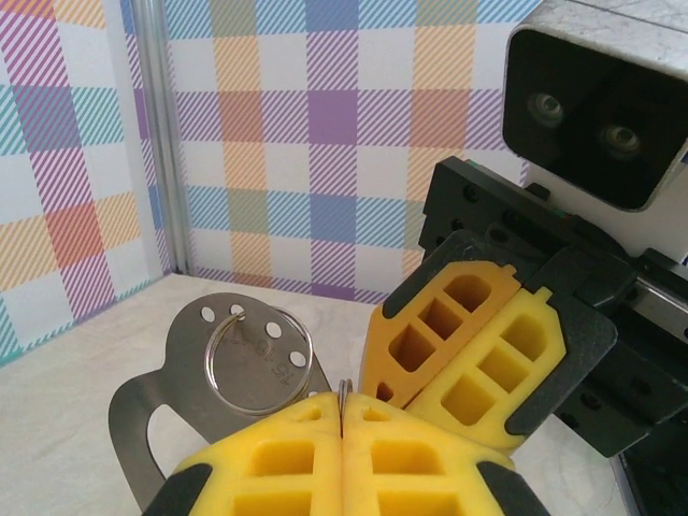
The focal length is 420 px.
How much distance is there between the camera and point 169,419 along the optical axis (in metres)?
0.451

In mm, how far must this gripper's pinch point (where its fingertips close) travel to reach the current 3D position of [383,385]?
22

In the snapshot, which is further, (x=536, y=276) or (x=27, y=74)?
(x=27, y=74)

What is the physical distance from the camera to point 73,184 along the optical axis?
2.164ft

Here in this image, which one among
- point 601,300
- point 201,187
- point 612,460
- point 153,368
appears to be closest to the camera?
point 601,300

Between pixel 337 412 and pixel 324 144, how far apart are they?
0.696m

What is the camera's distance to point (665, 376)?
12.1 cm

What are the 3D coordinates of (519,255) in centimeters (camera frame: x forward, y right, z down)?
(12.9, 5.6, -0.1)

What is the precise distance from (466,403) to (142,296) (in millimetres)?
732

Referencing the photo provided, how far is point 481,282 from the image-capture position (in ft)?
0.398

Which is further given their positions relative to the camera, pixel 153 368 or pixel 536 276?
pixel 153 368

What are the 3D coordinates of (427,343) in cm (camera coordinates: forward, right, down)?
(11.5, 2.4, 2.3)

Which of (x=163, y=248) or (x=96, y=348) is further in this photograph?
(x=163, y=248)

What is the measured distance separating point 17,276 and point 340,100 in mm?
552

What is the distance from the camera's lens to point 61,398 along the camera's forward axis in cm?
48.2

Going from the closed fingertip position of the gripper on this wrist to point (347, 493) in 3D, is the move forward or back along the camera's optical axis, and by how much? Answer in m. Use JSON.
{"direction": "back", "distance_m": 0.035}

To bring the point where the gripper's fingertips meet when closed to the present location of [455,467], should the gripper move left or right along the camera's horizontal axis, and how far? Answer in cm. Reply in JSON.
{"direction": "right", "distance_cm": 1.7}

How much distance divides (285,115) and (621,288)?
700mm

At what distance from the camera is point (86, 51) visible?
656mm

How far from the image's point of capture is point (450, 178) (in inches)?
5.83

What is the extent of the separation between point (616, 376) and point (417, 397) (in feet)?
0.241

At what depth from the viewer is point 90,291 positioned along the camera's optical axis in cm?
70.7

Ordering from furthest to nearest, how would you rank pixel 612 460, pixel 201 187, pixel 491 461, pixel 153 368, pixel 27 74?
pixel 201 187 → pixel 27 74 → pixel 153 368 → pixel 612 460 → pixel 491 461

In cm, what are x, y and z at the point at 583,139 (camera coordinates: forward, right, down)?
(10.2, 6.0, -2.9)

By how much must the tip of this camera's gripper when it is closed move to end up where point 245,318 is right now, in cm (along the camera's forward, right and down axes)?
(2.5, -2.6, -1.9)

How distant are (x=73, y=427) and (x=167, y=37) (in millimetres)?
663

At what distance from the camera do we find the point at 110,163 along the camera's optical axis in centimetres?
72.3
